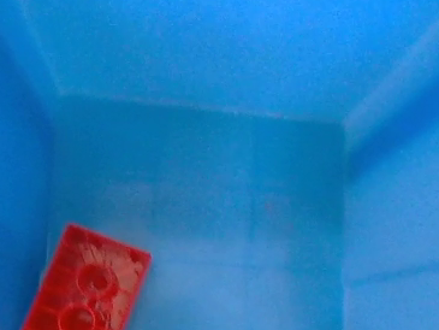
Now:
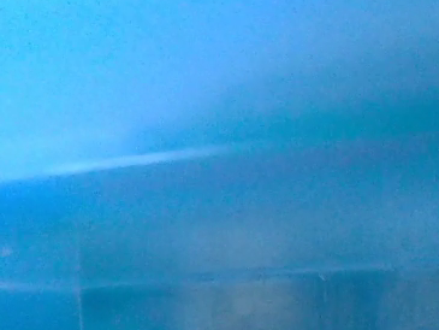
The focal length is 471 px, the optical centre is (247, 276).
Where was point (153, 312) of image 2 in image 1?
[119, 117]
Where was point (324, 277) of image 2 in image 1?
[238, 114]
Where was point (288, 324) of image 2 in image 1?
[212, 138]
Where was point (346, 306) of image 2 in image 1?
[250, 133]
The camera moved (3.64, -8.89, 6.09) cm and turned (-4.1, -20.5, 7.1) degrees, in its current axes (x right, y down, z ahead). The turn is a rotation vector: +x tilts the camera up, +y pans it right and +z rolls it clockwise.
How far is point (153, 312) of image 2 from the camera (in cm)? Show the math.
Same point in image 1: (119, 117)
Lens distortion: small
With the camera's turn undone = (119, 117) rotated by (4.1, 20.5, -7.1) degrees = (269, 92)
Parallax in y = 92 − 312 = -220 px
Pixels from centre = 92 − 276 = -184 px
Depth = (focal length × move down − pixels from centre × move ahead) / parallax = (471 × (-8.89) − (-184) × 6.09) / (-220) = (-4187.19 − (-1120.56)) / (-220) = -3066.63 / (-220) = 13.9 cm
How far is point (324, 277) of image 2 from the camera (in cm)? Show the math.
Same point in image 1: (238, 114)
Lens distortion: small
With the camera's turn undone = (238, 114) rotated by (4.1, 20.5, -7.1) degrees = (390, 57)
Parallax in y = 57 − 277 = -220 px
Pixels from centre = 57 − 276 = -219 px
Depth = (focal length × move down − pixels from centre × move ahead) / parallax = (471 × (-8.89) − (-219) × 6.09) / (-220) = (-4187.19 − (-1333.71)) / (-220) = -2853.48 / (-220) = 13.0 cm
